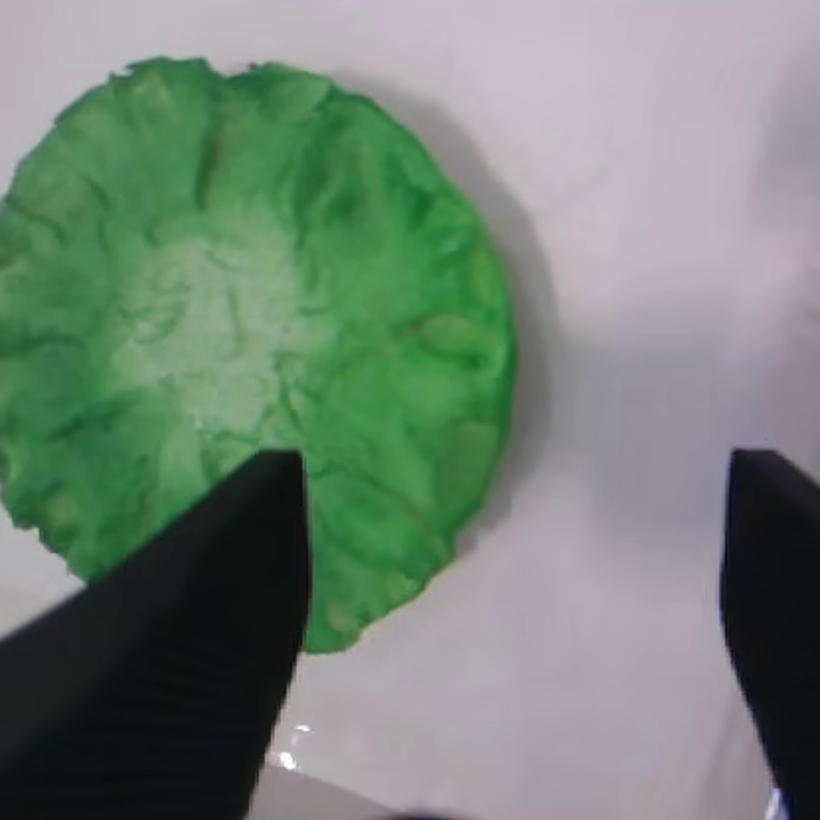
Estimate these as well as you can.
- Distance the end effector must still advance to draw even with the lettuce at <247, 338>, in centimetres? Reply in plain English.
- Along where the gripper points, the separation between its tips and the lettuce at <247, 338> is 7.4 centimetres.
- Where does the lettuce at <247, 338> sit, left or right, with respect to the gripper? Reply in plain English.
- Relative to the end effector, the lettuce at <247, 338> falls on the left.
